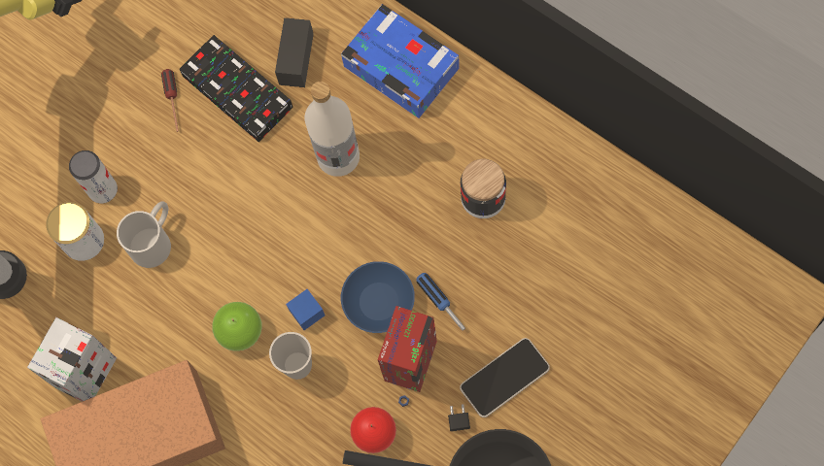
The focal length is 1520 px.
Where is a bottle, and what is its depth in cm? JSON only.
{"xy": [331, 132], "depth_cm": 247.6}
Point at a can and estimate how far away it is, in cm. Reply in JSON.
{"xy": [92, 177], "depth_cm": 254.6}
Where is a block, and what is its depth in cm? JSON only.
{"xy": [305, 310], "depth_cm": 254.7}
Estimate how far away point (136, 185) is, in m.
2.676
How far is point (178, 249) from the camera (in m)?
2.637
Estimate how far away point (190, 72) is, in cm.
269.5
